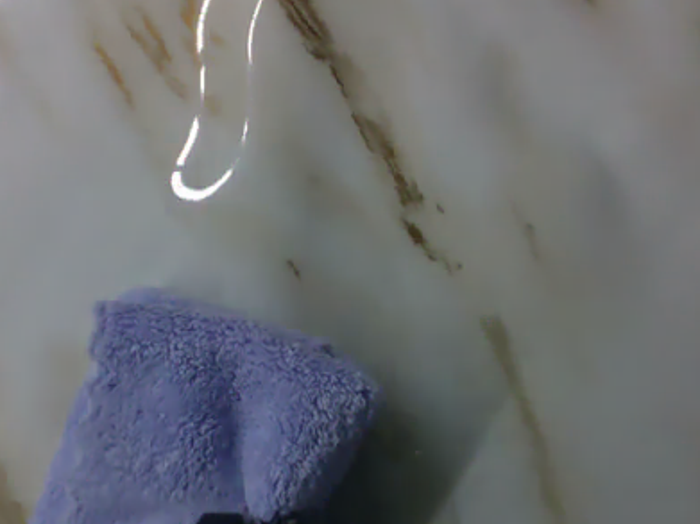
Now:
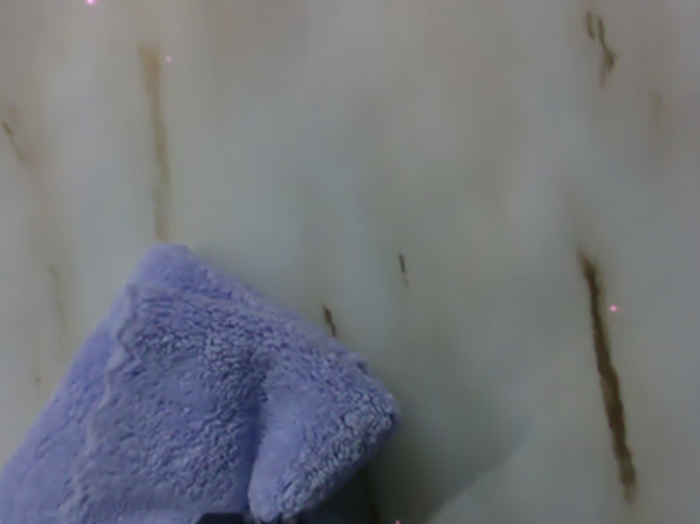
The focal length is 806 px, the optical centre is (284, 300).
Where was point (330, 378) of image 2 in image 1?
moved
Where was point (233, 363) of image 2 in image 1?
moved
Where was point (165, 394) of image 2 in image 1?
moved
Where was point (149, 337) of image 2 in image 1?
moved
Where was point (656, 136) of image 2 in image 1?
out of view
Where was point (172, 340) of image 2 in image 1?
moved
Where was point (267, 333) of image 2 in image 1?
moved
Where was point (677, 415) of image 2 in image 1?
out of view
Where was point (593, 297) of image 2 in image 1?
out of view
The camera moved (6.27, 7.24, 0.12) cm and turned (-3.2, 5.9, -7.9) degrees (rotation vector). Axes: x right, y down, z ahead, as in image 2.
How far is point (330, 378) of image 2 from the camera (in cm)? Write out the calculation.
Same point in image 1: it moved, so can't triangulate
Estimated depth ≈ 19.9 cm
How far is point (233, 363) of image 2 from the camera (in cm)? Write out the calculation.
Same point in image 1: it moved, so can't triangulate
Estimated depth ≈ 20.5 cm
